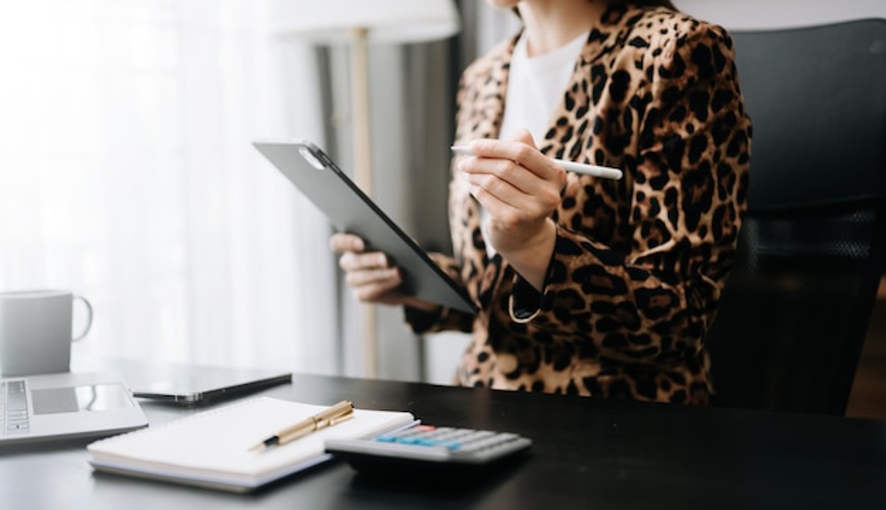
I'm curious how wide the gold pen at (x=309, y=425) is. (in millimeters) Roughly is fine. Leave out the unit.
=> 10
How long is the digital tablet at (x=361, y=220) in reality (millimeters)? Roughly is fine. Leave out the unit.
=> 260
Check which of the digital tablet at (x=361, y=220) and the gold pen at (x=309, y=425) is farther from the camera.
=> digital tablet
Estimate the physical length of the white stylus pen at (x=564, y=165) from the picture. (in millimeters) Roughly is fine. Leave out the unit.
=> 144
